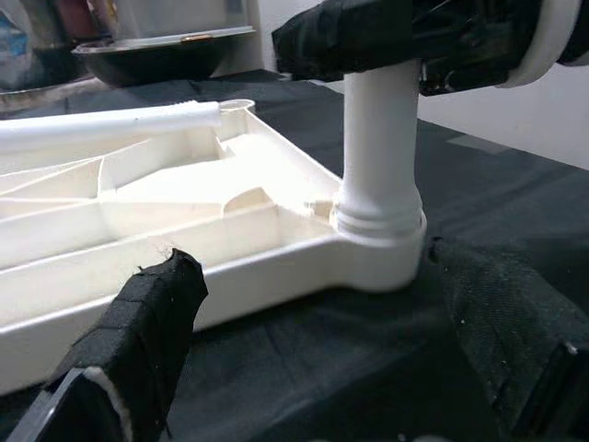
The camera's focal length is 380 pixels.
### does the point at (53, 28) sit further than 2000 mm away from the lens
Answer yes or no.
No.

### Kindly provide the distance between the point at (196, 289) and the point at (217, 144).
327 mm.

### Is the point at (394, 204) more than 100 mm from where the picture was taken? Answer yes or no.
Yes.

### Compute the depth of the point at (551, 18) in camera coordinates.
131 mm.

### which is nearer, the point at (320, 399) or the point at (217, 144)
The point at (320, 399).

